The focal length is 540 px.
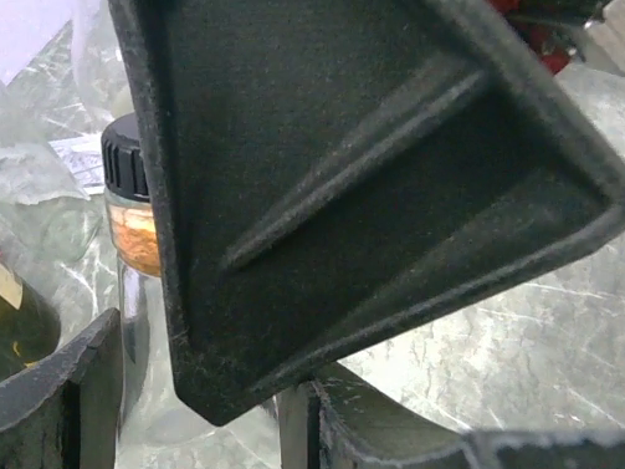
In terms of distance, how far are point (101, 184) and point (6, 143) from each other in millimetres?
124

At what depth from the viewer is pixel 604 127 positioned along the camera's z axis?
40.0cm

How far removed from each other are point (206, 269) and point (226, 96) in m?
0.028

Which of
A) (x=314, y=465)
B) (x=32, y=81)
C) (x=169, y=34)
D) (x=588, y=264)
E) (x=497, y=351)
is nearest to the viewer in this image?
(x=169, y=34)

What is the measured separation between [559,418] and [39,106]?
55.9 centimetres

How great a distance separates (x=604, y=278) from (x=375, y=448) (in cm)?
31.1

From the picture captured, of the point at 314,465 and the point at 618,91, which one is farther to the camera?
the point at 618,91

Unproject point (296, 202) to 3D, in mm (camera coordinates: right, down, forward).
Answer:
(-3, -5, 79)

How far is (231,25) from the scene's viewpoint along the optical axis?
0.070 meters

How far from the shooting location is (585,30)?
0.082 metres

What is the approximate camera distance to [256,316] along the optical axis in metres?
0.090

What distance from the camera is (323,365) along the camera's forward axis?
93 mm

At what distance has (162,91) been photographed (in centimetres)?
7.3

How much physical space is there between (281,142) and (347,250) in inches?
0.75

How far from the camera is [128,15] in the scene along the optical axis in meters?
0.065

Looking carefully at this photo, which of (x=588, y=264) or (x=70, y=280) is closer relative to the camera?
(x=588, y=264)

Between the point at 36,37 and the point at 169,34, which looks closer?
the point at 169,34

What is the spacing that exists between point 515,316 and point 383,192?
275 millimetres

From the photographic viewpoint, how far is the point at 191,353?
0.094m

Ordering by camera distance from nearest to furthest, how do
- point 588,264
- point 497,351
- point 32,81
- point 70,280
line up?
point 497,351 < point 588,264 < point 70,280 < point 32,81

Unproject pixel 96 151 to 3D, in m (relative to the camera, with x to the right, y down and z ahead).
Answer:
(-0.205, -0.080, 0.489)

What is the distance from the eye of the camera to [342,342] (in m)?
0.089

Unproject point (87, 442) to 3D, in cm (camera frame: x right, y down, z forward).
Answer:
(-4.0, 3.7, 8.9)
